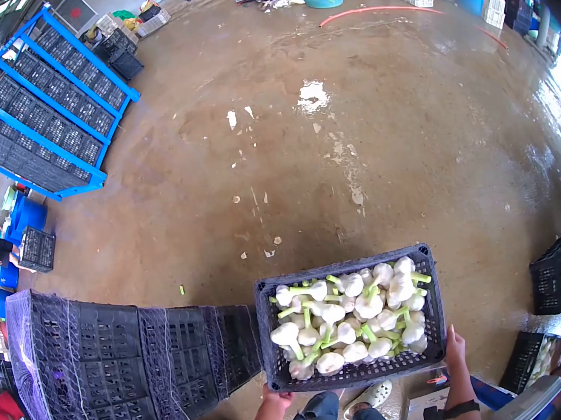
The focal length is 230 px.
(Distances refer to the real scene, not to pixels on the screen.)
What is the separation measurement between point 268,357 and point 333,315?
0.186 m

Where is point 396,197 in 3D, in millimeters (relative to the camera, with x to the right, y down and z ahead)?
(557, -62, 1013)

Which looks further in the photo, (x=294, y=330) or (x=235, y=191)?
(x=235, y=191)

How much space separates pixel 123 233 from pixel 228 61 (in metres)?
1.775

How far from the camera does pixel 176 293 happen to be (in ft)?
3.599

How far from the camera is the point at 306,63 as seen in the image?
1566mm

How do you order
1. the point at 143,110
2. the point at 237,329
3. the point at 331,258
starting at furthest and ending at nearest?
the point at 143,110 > the point at 331,258 > the point at 237,329

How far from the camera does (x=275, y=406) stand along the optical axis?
0.404 metres

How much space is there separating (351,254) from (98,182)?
2.058 meters

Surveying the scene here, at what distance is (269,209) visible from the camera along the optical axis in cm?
113.6

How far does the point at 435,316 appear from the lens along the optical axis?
0.434m

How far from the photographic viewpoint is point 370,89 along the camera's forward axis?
133.2 cm

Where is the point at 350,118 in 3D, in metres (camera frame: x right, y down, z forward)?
(0.417, -0.536, 1.246)

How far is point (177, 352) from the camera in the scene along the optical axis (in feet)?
1.346

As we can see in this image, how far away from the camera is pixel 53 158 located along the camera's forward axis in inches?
44.80

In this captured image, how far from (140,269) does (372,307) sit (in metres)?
1.327

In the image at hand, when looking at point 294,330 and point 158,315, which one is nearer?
point 158,315

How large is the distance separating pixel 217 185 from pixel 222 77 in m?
1.103

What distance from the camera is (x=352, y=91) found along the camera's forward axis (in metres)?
1.346

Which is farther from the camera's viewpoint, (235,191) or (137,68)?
(137,68)

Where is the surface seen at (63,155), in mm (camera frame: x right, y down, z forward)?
(-1749, -479, 1223)

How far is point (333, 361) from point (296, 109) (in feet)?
4.457

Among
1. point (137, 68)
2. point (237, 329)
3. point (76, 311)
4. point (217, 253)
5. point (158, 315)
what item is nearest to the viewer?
point (76, 311)
